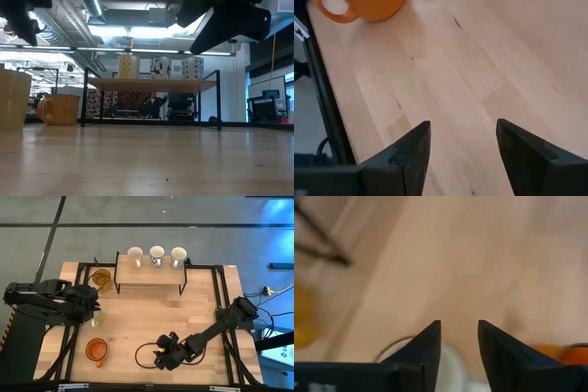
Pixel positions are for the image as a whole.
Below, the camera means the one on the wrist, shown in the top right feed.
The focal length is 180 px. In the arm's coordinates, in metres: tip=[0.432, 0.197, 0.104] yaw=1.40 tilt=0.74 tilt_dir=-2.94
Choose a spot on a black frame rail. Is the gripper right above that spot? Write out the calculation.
Black frame rail: at (324, 95)
Where the gripper would land: (485, 141)
Offset right in the image ≈ -0.256 m
Offset up in the image ≈ 0.078 m
Image right, in the arm's axes = (cos(yaw), sin(yaw)) = (cos(1.40), sin(1.40)) = (0.170, 0.985)
Image up, in the arm's axes = (-sin(yaw), cos(yaw)) = (-0.985, 0.170)
Move = offset right * image right + offset up * image up = -0.256 * (0.170, 0.985) + 0.078 * (-0.985, 0.170) = (-0.120, -0.239) m
Target = tip + move = (0.432, 0.197) + (-0.120, -0.239) = (0.312, -0.042) m
Distance to move = sqrt((-0.120)^2 + (-0.239)^2) = 0.267 m
Lined up (within 0.02 m)? 0.267 >= 0.02, so no
